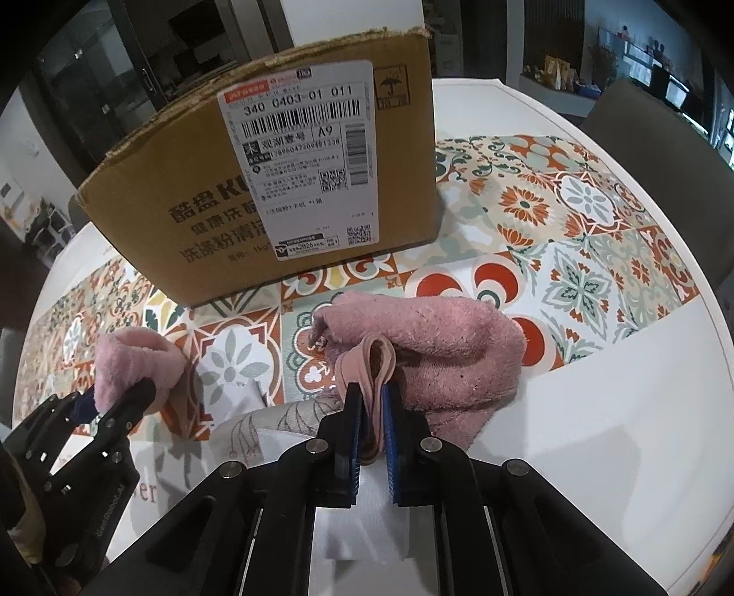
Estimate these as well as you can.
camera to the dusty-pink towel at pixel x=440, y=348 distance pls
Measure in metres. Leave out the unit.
0.135

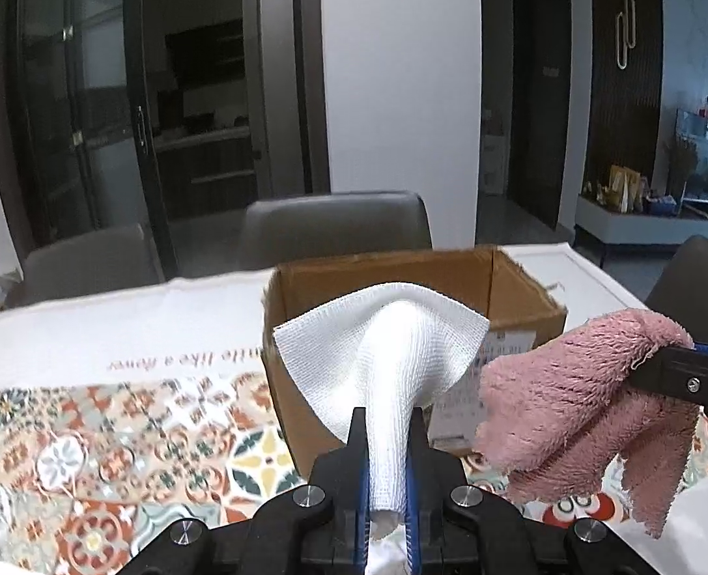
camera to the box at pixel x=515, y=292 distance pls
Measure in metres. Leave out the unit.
0.365

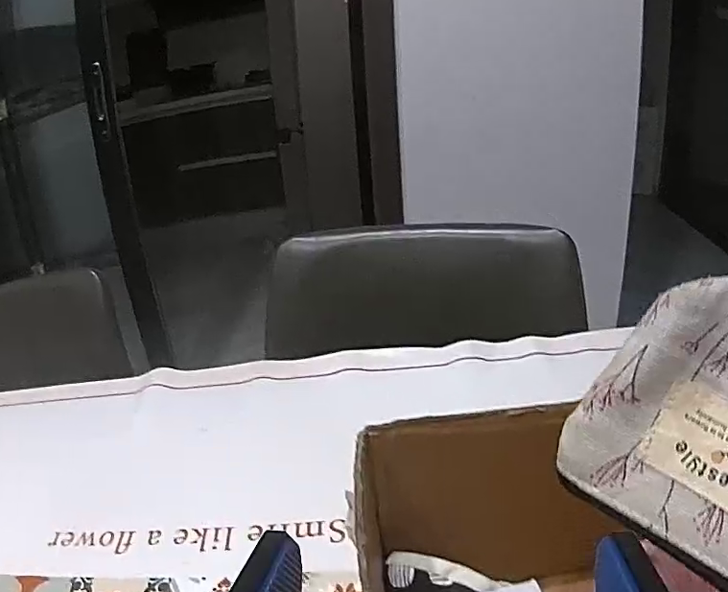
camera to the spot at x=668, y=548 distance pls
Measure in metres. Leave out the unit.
0.140

